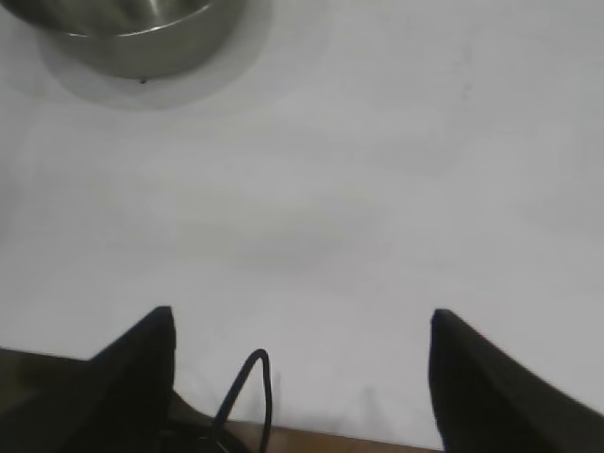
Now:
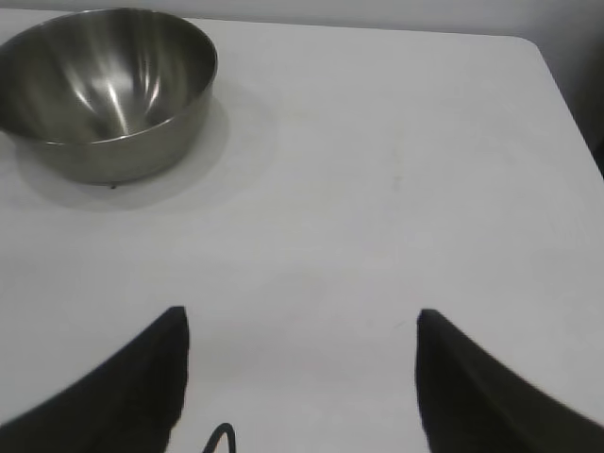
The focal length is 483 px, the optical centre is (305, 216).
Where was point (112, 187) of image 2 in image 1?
[142, 81]
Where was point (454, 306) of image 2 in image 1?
[511, 243]
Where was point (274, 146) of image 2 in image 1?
[322, 39]
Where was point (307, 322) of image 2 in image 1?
[348, 250]
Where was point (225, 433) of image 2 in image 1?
[259, 358]
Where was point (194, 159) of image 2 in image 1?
[232, 51]
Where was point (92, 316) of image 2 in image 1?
[127, 228]
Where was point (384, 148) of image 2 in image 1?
[451, 46]
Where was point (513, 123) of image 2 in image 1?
out of view
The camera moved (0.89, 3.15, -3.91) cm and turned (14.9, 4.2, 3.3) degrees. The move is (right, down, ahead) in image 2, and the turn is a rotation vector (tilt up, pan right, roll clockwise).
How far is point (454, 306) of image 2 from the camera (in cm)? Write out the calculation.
In image 1: (511, 243)
Lens distortion: small
Without the rotation = (511, 243) rotated by (-14.9, -4.2, -3.3) degrees = (483, 360)
Parallax in y = 360 − 306 = 54 px
Pixels from centre = 360 − 216 = 144 px
Depth = (focal length × move down − pixels from centre × move ahead) / parallax = (483 × 3.15 − 144 × (-3.91)) / 54 = (1521.45 − (-563.04)) / 54 = 2084.49 / 54 = 38.6 cm
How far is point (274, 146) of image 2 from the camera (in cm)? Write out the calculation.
In image 1: (322, 39)
Lens distortion: small
Without the rotation = (322, 39) rotated by (-14.9, -4.2, -3.3) degrees = (280, 172)
Parallax in y = 172 − 146 = 26 px
Pixels from centre = 172 − 216 = -44 px
Depth = (focal length × move down − pixels from centre × move ahead) / parallax = (483 × 3.15 − (-44) × (-3.91)) / 26 = (1521.45 − 172.04) / 26 = 1349.41 / 26 = 51.9 cm
